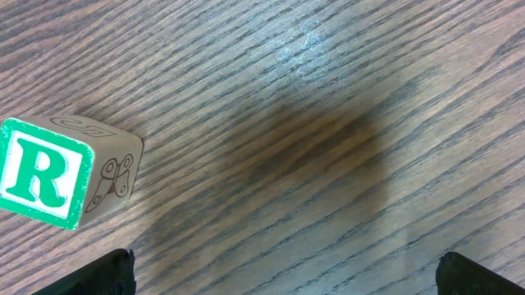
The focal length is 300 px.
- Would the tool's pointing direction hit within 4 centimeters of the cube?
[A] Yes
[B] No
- B
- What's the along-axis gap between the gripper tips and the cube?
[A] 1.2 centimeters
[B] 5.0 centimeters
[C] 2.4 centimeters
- A
